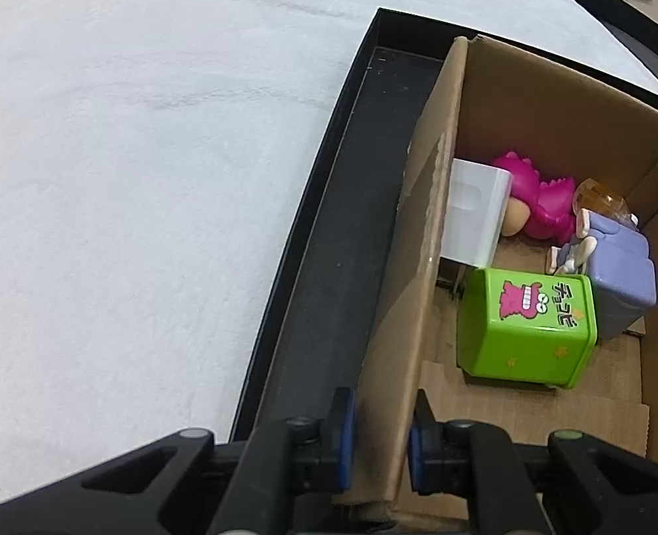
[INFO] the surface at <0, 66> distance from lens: 323 millimetres
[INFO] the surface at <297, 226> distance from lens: 225 millimetres
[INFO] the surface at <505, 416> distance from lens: 196 millimetres
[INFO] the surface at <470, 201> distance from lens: 211 millimetres
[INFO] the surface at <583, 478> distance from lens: 70 millimetres
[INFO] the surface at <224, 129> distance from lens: 292 millimetres
